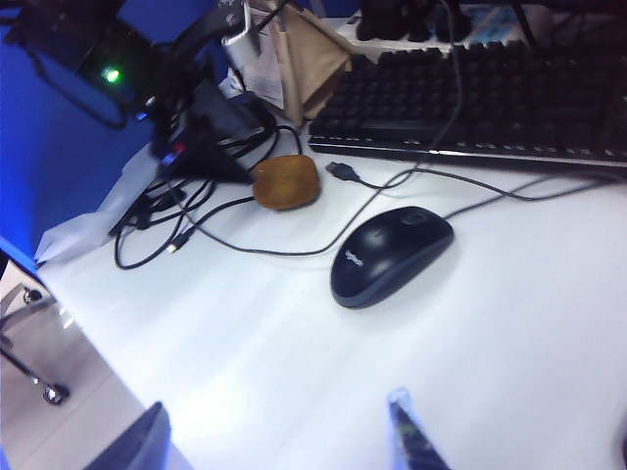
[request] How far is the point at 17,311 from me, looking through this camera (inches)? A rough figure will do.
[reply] 71
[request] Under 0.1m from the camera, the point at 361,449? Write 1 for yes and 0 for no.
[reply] 0
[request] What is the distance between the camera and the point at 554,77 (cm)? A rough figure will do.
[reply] 38
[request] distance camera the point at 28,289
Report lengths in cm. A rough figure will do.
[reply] 183
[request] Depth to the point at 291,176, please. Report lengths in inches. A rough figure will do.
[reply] 17
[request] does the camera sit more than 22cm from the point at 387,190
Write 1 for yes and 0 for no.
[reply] 1
